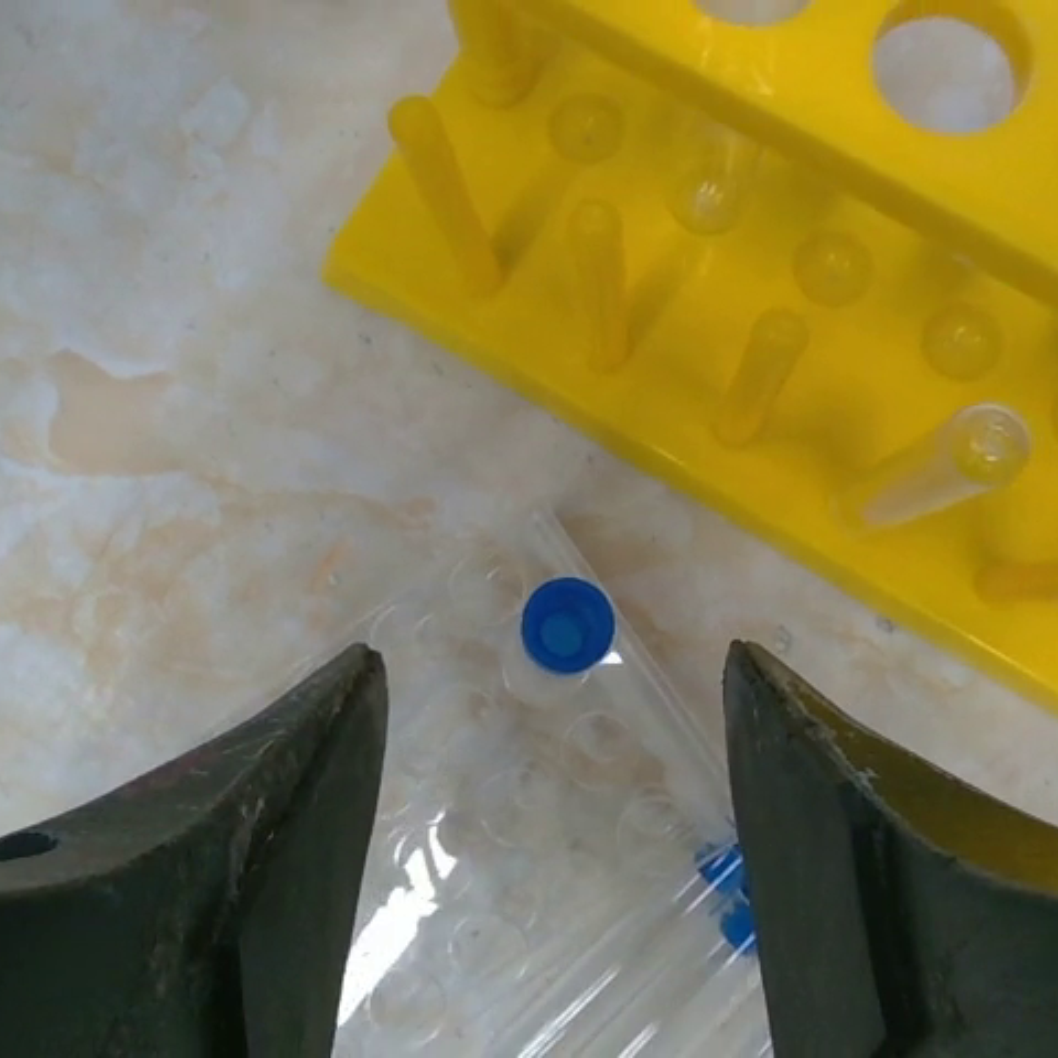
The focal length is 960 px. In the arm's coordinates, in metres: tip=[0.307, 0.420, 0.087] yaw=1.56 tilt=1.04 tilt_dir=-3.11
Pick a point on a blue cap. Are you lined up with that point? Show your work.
Blue cap: at (565, 611)
Spot straight below the gripper: (557, 666)
Offset right in the picture ≈ 0.003 m
Offset up in the picture ≈ 0.007 m
Picture right, in the arm's axes = (cos(yaw), sin(yaw)) = (cos(1.56), sin(1.56)) = (0.011, 1.000)
Picture up, in the arm's axes = (-sin(yaw), cos(yaw)) = (-1.000, 0.011)
Move = offset right × picture right + offset up × picture up = 0.003 × (0.011, 1.000) + 0.007 × (-1.000, 0.011) = (-0.007, 0.003) m
New position = tip + move = (0.307, 0.420) + (-0.007, 0.003) = (0.300, 0.423) m
Length of the move = √((-0.007)² + 0.003²) = 0.008 m
Lined up (within 0.02 m)? 0.008 < 0.02, so yes
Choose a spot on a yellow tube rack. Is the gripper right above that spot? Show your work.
Yellow tube rack: at (662, 221)
Spot straight below the gripper: (557, 666)
Offset right in the picture ≈ 0.019 m
Offset up in the picture ≈ 0.098 m
Picture right, in the arm's axes = (cos(yaw), sin(yaw)) = (cos(1.56), sin(1.56)) = (0.011, 1.000)
Picture up, in the arm's axes = (-sin(yaw), cos(yaw)) = (-1.000, 0.011)
Move = offset right × picture right + offset up × picture up = 0.019 × (0.011, 1.000) + 0.098 × (-1.000, 0.011) = (-0.098, 0.020) m
New position = tip + move = (0.307, 0.420) + (-0.098, 0.020) = (0.209, 0.440) m
Length of the move = √((-0.098)² + 0.020²) = 0.100 m
Lined up (within 0.02 m)? 0.100 ≥ 0.02, so no
